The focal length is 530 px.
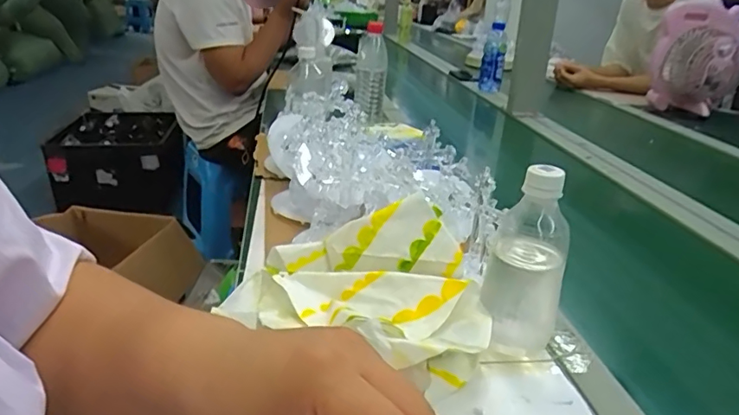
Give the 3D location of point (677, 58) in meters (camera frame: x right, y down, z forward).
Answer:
(0.879, -0.427, 1.501)

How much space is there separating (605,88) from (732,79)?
450mm

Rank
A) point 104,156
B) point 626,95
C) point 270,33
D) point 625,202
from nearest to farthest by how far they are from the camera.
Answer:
point 625,202
point 270,33
point 626,95
point 104,156

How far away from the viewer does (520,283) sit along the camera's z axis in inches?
19.36

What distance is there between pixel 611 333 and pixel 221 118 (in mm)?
1347

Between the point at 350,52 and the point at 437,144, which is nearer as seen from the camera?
the point at 437,144

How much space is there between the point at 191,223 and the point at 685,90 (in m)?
1.662

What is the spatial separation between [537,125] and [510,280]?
0.910 metres

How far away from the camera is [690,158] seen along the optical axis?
3.978ft

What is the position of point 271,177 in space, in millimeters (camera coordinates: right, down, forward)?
(-160, -49, 856)

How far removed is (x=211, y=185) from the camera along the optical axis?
71.38 inches

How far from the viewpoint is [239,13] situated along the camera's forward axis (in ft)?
4.994

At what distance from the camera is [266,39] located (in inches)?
61.47

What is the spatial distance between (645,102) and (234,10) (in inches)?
49.89

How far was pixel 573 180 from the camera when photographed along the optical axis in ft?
3.719

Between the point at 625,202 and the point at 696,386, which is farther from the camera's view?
the point at 625,202

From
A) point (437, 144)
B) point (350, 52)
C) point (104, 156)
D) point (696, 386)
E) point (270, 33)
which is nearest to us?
point (696, 386)

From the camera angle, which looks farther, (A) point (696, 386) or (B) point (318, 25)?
(B) point (318, 25)

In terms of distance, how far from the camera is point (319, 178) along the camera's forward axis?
0.645 m

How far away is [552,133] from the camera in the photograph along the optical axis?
1.267 meters

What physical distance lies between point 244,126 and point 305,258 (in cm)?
116.6

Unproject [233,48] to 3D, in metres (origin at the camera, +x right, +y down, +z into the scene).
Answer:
(-0.403, -0.469, 1.552)

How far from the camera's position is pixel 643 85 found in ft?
5.593
